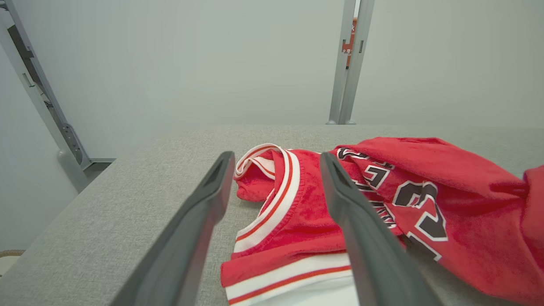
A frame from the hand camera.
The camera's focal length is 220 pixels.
- distance camera to the spot at <220, 130> (centimetres): 42.4
- the spot at <452, 164> camera depth (centimetres): 18.7
- closer to viewer the spot at <272, 62> vs the spot at <115, 260>: spot at <115, 260>
- lens-to-spot at <243, 97> distance (centimetres): 70.9
- the spot at <165, 84> distance from lens (centimetres): 68.7
